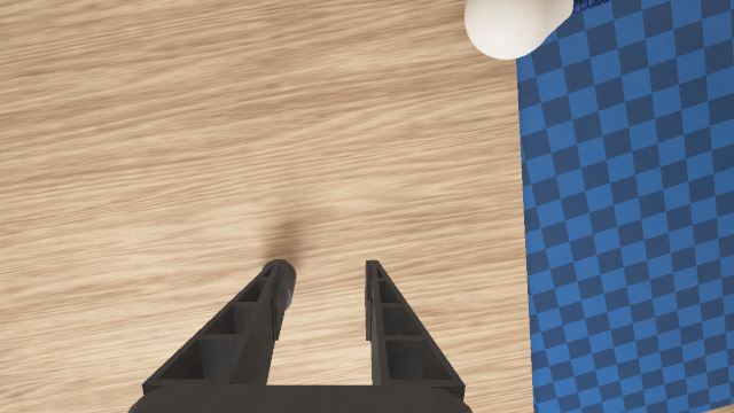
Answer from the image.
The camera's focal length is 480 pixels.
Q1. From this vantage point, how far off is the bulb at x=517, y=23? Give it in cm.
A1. I'd estimate 25.0 cm.

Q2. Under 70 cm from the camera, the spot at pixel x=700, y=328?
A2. Yes

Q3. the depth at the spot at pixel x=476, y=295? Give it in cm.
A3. The camera is 36.5 cm from the spot at pixel x=476, y=295.

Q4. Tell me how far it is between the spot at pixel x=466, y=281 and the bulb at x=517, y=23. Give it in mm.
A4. Estimated: 186 mm.

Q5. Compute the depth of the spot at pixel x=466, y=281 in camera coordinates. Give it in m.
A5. Roughly 0.360 m.

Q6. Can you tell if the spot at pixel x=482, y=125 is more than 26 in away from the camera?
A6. No

